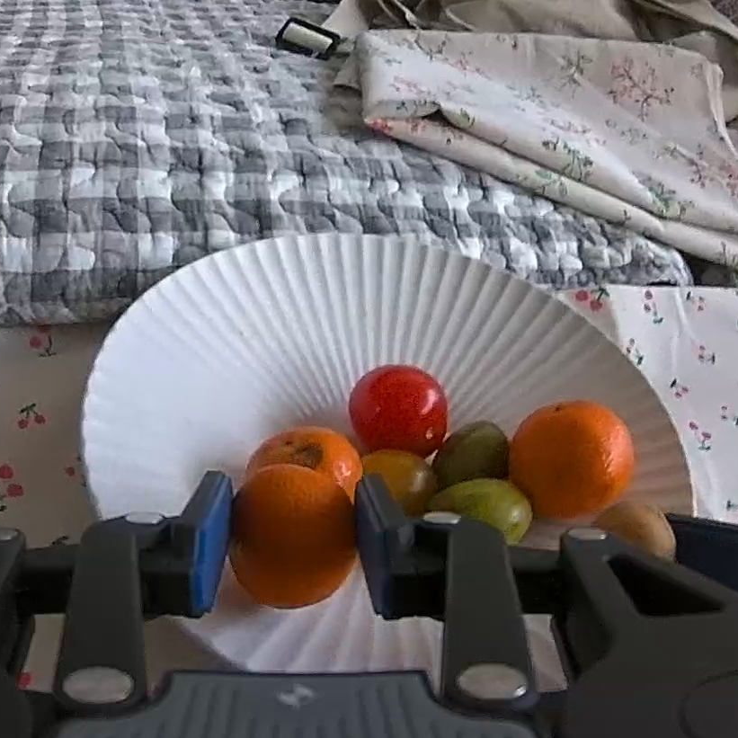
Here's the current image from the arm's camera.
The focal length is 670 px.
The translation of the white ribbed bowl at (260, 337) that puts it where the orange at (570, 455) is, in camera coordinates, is 10.1 cm right, 3.7 cm down and 6.6 cm back.
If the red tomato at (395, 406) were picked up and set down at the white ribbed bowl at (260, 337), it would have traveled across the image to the left.
